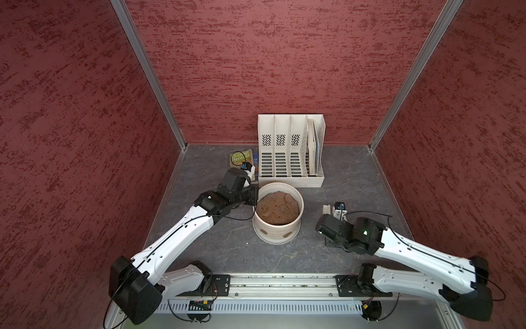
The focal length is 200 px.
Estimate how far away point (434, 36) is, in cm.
78.1
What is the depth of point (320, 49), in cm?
83.5
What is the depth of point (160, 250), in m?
0.431
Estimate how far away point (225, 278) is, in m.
0.766
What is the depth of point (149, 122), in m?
0.934
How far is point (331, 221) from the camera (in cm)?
56.0
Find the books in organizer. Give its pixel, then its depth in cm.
(313, 144), 91.8 cm
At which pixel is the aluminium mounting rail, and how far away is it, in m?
(245, 289), 0.753 m
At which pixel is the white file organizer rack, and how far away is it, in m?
(291, 147), 1.164 m
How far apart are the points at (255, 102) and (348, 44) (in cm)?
48.7
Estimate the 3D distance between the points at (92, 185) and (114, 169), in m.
0.101
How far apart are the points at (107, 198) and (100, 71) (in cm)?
42.7
